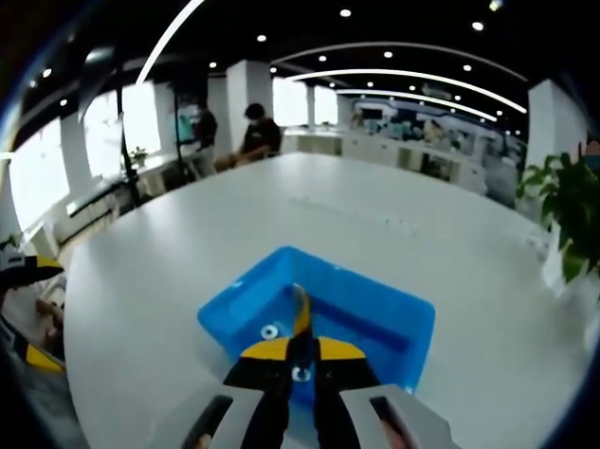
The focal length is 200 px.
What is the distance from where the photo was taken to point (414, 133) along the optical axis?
389.2cm

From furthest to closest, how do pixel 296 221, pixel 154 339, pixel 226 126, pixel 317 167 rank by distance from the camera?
pixel 226 126 > pixel 317 167 > pixel 296 221 > pixel 154 339

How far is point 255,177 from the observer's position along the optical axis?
2.169ft

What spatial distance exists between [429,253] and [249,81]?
3764mm

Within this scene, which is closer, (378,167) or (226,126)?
(378,167)

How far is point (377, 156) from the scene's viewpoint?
2183 millimetres

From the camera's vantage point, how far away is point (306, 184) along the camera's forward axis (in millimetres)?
574

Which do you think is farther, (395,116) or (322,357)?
(395,116)

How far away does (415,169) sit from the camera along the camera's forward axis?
335.4cm

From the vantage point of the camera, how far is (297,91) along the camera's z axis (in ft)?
14.279

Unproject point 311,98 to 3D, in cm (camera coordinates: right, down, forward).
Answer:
(29.8, -343.6, 471.5)

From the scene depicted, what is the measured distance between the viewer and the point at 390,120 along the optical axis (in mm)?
4204

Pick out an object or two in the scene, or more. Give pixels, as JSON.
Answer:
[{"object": "tweezers", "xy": [300, 315]}]

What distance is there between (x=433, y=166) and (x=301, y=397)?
15.247 feet

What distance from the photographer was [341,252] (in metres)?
0.295

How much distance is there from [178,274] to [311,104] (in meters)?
5.669

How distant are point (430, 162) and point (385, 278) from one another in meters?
4.449

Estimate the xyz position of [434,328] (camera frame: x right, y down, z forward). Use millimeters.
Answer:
(151, 113, 165)
